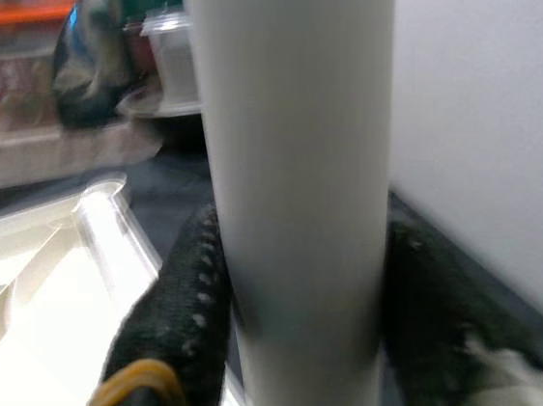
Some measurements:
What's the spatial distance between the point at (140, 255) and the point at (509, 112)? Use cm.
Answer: 34.9 cm
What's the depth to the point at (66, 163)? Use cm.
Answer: 99.1 cm
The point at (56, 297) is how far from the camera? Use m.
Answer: 0.359 m
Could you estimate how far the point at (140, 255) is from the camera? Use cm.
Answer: 36.7 cm
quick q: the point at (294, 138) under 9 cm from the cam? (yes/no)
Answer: Yes
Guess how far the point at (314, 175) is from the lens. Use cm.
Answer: 6.2 cm
